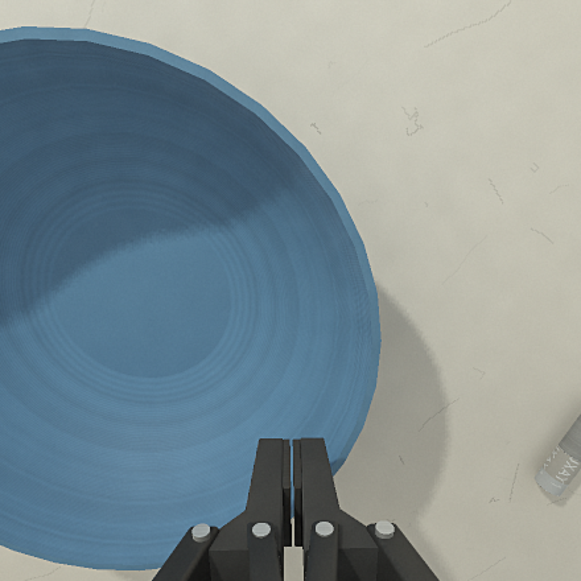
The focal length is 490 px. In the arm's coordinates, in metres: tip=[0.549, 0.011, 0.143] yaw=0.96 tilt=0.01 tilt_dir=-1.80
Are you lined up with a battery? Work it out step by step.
Battery: pixel (576, 448)
Where the gripper would land: (291, 393)
Error right in the picture ~ 0.139 m
Error up in the picture ~ -0.040 m
Picture right, in the arm's axes = (cos(yaw), sin(yaw)) = (cos(0.96), sin(0.96)) = (0.574, 0.819)
Picture up, in the arm's axes = (-sin(yaw), cos(yaw)) = (-0.819, 0.574)
Move = error right * picture right + error up * picture up = 0.139 * (0.574, 0.819) + (-0.040) * (-0.819, 0.574) = (0.113, 0.091) m
Target = tip + move = (0.549, 0.011) + (0.113, 0.091) = (0.662, 0.102) m
Length of the move = sqrt(0.113**2 + 0.091**2) = 0.145 m
Lined up (within 0.02 m)? 0.145 >= 0.02, so no
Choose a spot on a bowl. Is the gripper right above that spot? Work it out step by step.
Bowl: pixel (99, 293)
Where the gripper would land: (291, 393)
Error right in the picture ~ -0.086 m
Error up in the picture ~ 0.040 m
Picture right, in the arm's axes = (cos(yaw), sin(yaw)) = (cos(0.96), sin(0.96)) = (0.574, 0.819)
Picture up, in the arm's axes = (-sin(yaw), cos(yaw)) = (-0.819, 0.574)
Move = error right * picture right + error up * picture up = -0.086 * (0.574, 0.819) + 0.040 * (-0.819, 0.574) = (-0.082, -0.047) m
Target = tip + move = (0.549, 0.011) + (-0.082, -0.047) = (0.467, -0.036) m
Length of the move = sqrt((-0.082)**2 + (-0.047)**2) = 0.095 m
Lined up (within 0.02 m)? 0.095 >= 0.02, so no
